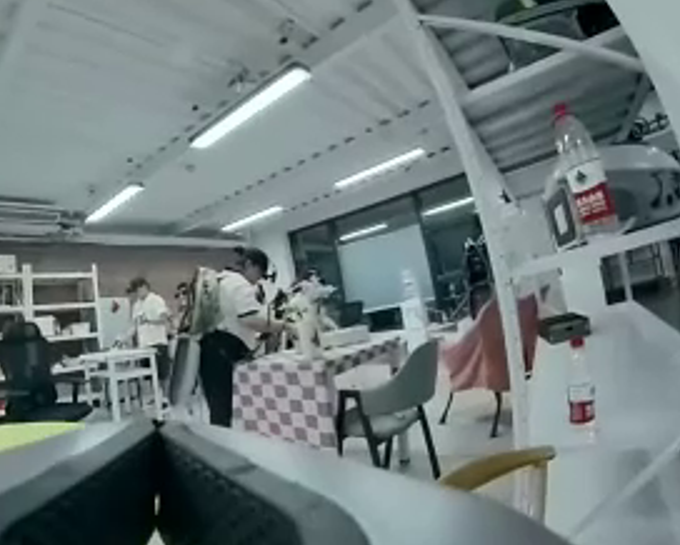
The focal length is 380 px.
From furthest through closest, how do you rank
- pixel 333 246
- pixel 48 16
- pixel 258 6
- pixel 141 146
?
pixel 333 246 → pixel 141 146 → pixel 258 6 → pixel 48 16

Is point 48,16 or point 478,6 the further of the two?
point 48,16

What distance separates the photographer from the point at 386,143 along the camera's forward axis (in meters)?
4.630

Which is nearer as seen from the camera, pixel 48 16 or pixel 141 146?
pixel 48 16

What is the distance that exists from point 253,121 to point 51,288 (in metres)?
3.374

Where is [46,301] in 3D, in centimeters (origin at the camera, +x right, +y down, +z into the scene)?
(-361.1, 45.2, 376.3)

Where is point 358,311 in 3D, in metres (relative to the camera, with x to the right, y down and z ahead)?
(0.289, 0.580, 6.038)

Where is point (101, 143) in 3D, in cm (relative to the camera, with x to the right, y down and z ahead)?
(-221.5, -128.1, 300.0)

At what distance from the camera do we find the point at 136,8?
67.26 inches

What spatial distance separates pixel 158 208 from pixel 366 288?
3.282 metres

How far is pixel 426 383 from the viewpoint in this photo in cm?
175.7

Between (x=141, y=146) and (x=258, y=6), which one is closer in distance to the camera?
(x=258, y=6)

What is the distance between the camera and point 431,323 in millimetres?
5779

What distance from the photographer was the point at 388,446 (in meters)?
2.102

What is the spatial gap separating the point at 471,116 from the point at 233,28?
75.84 inches

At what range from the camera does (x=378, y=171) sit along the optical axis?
194.32 inches

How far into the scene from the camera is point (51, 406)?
7.364ft

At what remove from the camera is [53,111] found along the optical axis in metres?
2.258

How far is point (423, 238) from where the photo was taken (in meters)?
5.564

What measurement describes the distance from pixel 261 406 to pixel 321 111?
2.927 meters

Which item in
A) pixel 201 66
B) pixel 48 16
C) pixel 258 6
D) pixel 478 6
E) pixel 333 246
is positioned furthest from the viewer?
pixel 333 246

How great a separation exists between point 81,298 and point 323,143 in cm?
375.3

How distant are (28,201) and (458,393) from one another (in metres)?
5.293
